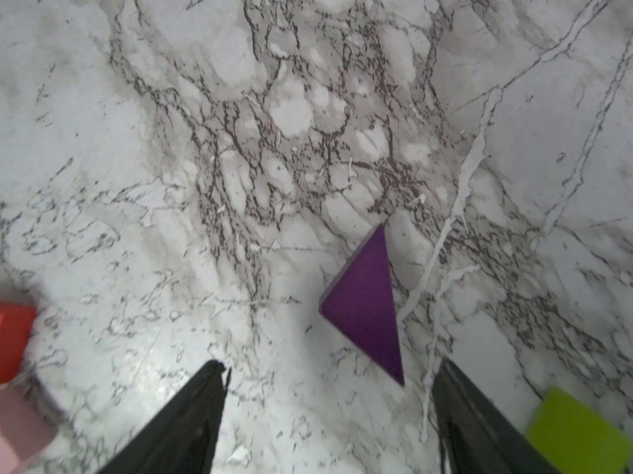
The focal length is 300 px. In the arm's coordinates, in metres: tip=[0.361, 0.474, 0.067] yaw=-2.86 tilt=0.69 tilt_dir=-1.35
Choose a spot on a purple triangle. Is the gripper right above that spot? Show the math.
Purple triangle: pixel (365, 308)
Where the gripper would land: (329, 354)
Error right in the image ~ 0.013 m
Error up in the image ~ 0.020 m
Image right, in the arm's axes = (cos(yaw), sin(yaw)) = (cos(-2.86), sin(-2.86)) = (-0.961, -0.278)
Image up, in the arm's axes = (-sin(yaw), cos(yaw)) = (0.278, -0.961)
Move = error right * image right + error up * image up = 0.013 * (-0.961, -0.278) + 0.020 * (0.278, -0.961) = (-0.007, -0.023) m
Goal = tip + move = (0.361, 0.474) + (-0.007, -0.023) = (0.354, 0.451) m
Length of the move = sqrt((-0.007)**2 + (-0.023)**2) = 0.024 m
Lined up (within 0.02 m)? 0.024 >= 0.02, so no
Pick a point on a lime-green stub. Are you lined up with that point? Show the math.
Lime-green stub: pixel (577, 438)
Where the gripper would land: (329, 354)
Error right in the image ~ 0.100 m
Error up in the image ~ -0.026 m
Image right, in the arm's axes = (cos(yaw), sin(yaw)) = (cos(-2.86), sin(-2.86)) = (-0.961, -0.278)
Image up, in the arm's axes = (-sin(yaw), cos(yaw)) = (0.278, -0.961)
Move = error right * image right + error up * image up = 0.100 * (-0.961, -0.278) + (-0.026) * (0.278, -0.961) = (-0.103, -0.003) m
Goal = tip + move = (0.361, 0.474) + (-0.103, -0.003) = (0.258, 0.471) m
Length of the move = sqrt((-0.103)**2 + (-0.003)**2) = 0.103 m
Lined up (within 0.02 m)? 0.103 >= 0.02, so no
